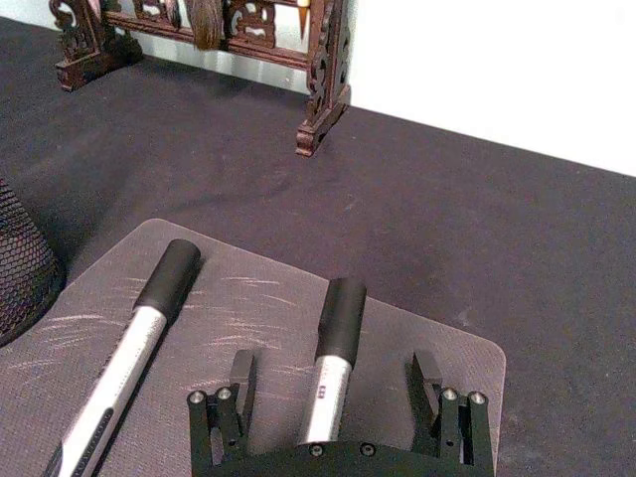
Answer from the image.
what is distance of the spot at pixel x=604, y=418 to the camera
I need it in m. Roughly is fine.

Roughly 0.18 m.

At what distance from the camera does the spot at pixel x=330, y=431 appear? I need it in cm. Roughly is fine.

About 15 cm from the camera.

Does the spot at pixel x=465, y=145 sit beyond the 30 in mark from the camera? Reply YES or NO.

NO.

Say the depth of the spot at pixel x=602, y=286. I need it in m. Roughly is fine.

It's 0.23 m away.

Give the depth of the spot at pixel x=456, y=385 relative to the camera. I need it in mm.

That's 188 mm.

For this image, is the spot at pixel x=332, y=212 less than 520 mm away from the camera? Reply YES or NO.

YES.

